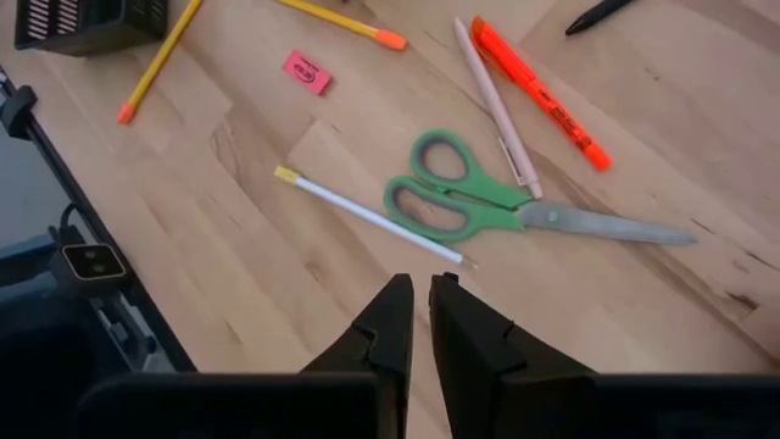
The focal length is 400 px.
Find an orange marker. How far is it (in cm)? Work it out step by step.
Pixel: (491, 44)
Opposite edges: (471, 24), (606, 169)
Span in pixels = √((606 − 471)² + (169 − 24)²) = 198 px
True span ≈ 13.7 cm
Depth = focal length × true span ÷ span in pixels = 400 × 13.7 ÷ 198 = 27.7 cm
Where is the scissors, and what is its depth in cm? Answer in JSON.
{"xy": [510, 211], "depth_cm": 26.8}
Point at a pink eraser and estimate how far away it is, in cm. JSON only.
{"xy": [305, 71], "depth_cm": 32.9}
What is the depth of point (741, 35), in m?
0.232
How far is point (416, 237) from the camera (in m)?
0.289
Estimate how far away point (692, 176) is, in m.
0.237
